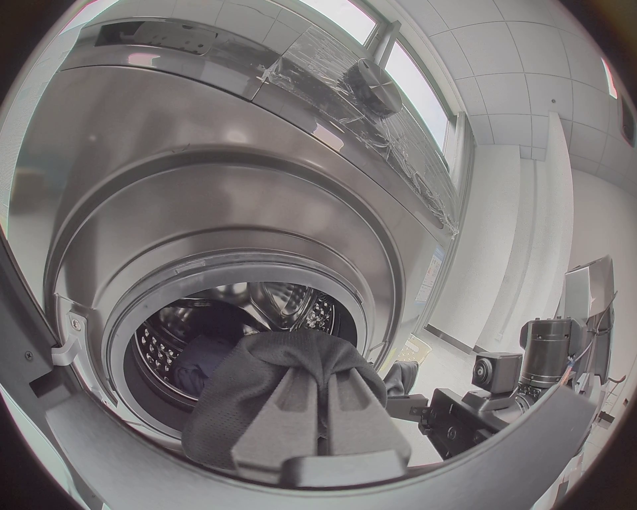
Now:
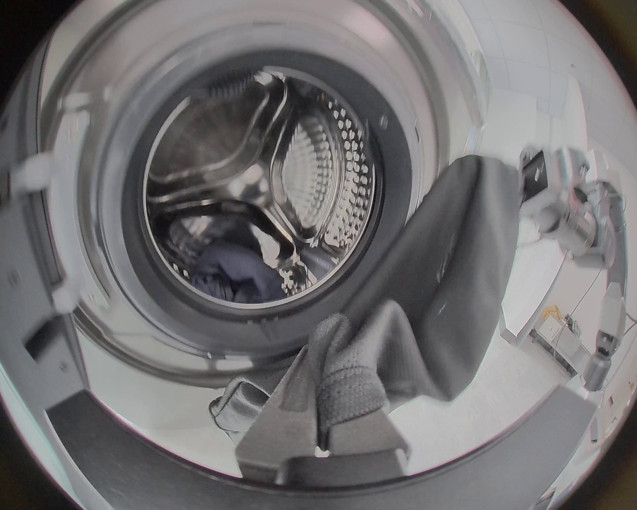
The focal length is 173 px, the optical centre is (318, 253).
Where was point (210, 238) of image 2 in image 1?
[193, 326]
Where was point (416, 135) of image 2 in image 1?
[361, 294]
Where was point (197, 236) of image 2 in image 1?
[183, 320]
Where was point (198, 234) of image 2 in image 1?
[184, 318]
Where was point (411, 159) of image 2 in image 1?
[355, 316]
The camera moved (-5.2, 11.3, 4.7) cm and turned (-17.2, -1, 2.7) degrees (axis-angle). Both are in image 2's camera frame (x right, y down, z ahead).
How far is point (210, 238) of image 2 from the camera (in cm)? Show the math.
Same point in image 1: (193, 326)
Lens distortion: too large to triangulate
Depth by eye ≈ 36.7 cm
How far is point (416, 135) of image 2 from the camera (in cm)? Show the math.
Same point in image 1: (361, 294)
Lens distortion: too large to triangulate
Depth by eye ≈ 14.8 cm
